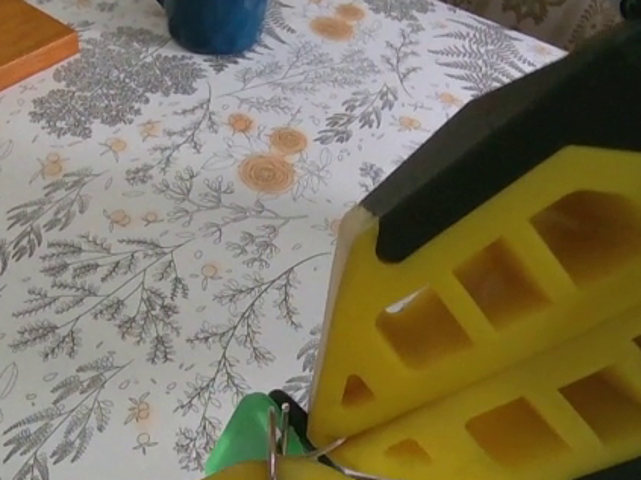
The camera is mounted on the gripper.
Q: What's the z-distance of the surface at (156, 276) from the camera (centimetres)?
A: The surface at (156, 276) sits about 33.4 centimetres away.
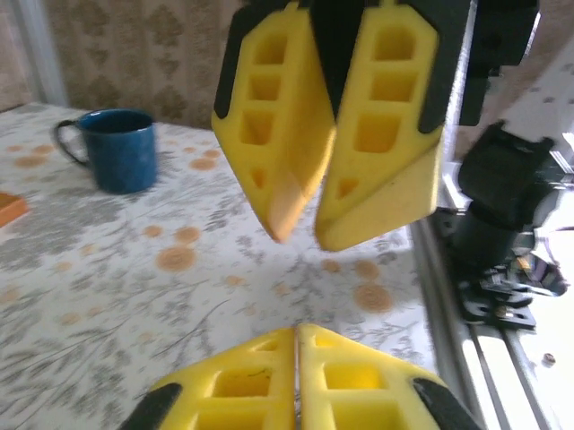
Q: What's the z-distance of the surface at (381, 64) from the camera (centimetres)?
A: The surface at (381, 64) sits about 8.7 centimetres away.
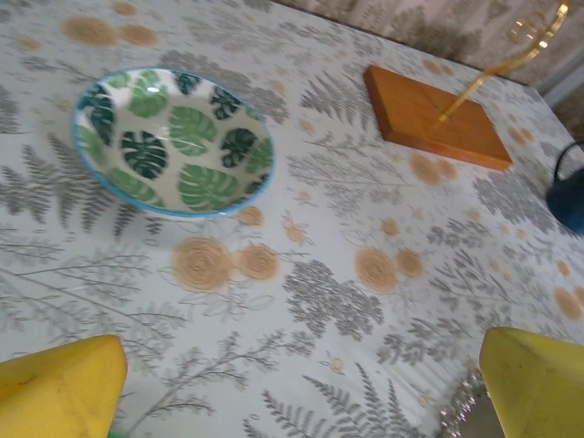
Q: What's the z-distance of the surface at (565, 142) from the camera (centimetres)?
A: The surface at (565, 142) sits about 66.4 centimetres away.
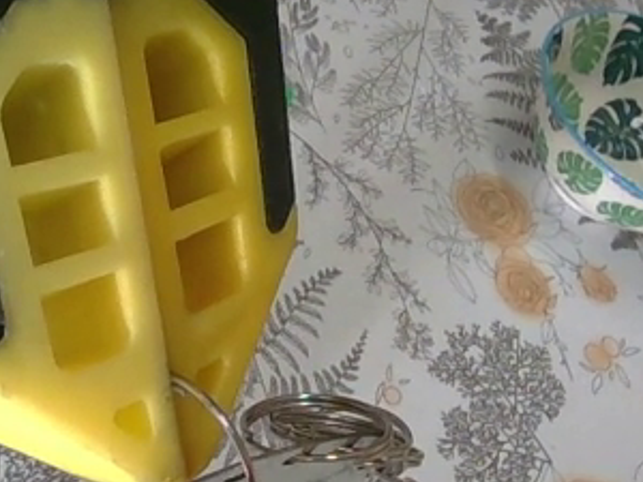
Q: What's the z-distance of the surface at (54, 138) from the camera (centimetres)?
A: The surface at (54, 138) sits about 8.9 centimetres away.
